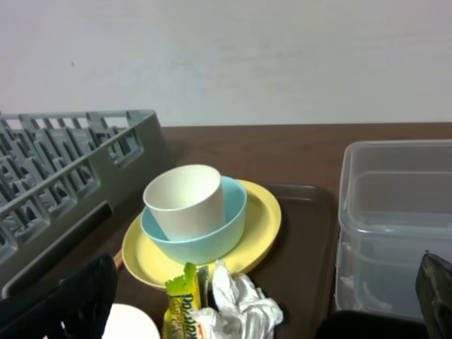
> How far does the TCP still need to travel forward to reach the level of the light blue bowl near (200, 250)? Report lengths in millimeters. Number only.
170
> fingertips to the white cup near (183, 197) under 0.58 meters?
Yes.
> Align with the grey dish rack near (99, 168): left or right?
left
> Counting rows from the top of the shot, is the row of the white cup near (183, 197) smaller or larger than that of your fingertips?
Smaller.
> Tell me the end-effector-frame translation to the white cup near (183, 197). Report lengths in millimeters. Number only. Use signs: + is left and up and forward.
(+85, -90, +207)
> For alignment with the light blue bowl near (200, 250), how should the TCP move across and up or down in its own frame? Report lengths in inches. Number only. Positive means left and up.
(+2.5, -5.1)
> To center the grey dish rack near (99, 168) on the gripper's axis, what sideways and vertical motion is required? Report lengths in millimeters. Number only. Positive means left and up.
(+215, -93)
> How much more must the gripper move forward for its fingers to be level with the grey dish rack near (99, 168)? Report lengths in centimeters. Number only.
28.8
